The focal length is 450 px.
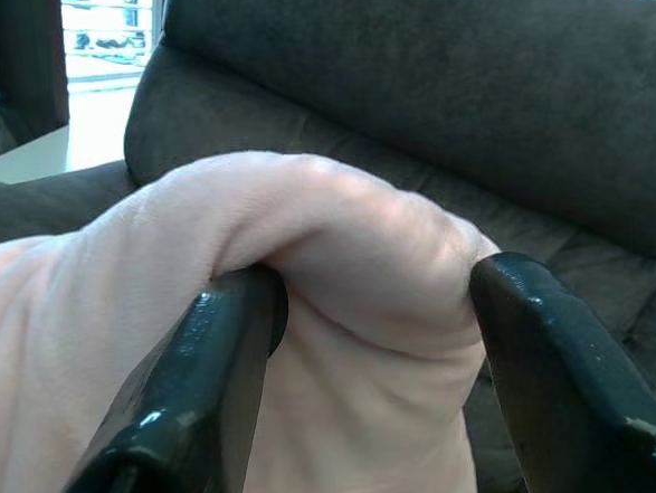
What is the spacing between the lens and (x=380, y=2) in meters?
0.443

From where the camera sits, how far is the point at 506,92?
1.366 ft

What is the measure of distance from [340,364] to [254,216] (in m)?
0.045

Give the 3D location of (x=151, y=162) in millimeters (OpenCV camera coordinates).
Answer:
(-227, -108, 579)

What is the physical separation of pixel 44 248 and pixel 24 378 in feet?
0.145

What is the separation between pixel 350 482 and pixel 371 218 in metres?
0.070

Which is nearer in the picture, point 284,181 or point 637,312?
point 284,181

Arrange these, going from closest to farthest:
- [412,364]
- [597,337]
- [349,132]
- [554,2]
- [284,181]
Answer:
[597,337]
[284,181]
[412,364]
[554,2]
[349,132]

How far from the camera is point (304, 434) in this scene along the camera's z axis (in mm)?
114

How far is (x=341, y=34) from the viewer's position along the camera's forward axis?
45.9 centimetres

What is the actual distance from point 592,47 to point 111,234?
17.53 inches

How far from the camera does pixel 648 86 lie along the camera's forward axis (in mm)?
383

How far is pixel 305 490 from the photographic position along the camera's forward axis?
11.3cm

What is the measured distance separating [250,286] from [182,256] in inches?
0.58

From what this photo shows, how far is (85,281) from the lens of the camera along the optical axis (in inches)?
3.92

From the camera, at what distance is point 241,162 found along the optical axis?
94mm

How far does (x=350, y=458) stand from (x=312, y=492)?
0.012 meters

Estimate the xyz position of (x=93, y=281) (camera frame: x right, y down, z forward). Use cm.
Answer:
(-5.1, 0.7, 9.8)

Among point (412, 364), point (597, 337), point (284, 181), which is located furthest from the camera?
point (412, 364)

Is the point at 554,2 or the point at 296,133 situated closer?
the point at 554,2

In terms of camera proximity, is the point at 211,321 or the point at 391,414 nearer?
the point at 211,321

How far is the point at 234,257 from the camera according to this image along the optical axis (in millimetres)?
89

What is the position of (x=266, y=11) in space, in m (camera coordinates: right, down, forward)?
(-0.068, -0.258, 0.488)
